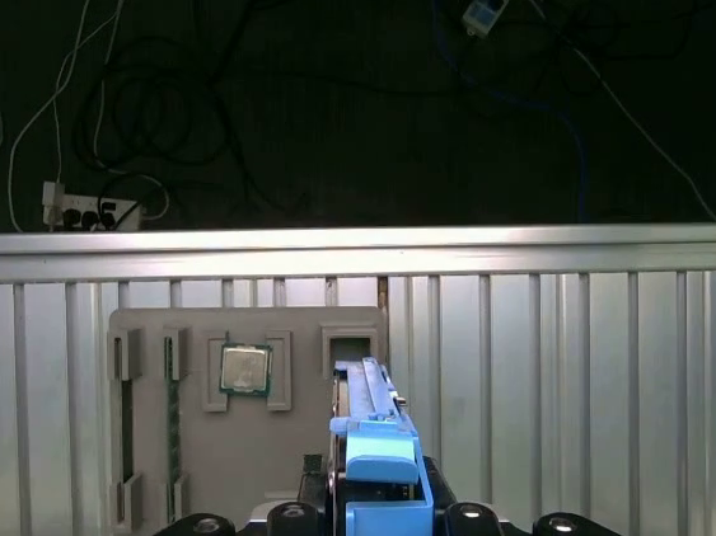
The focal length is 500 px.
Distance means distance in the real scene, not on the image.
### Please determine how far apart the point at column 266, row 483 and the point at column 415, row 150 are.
99 centimeters

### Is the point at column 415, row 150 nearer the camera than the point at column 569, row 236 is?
no

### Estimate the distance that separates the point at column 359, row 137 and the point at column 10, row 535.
103 centimeters

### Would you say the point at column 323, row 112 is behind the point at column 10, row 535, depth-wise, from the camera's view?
yes

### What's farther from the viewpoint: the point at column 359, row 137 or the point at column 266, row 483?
the point at column 359, row 137

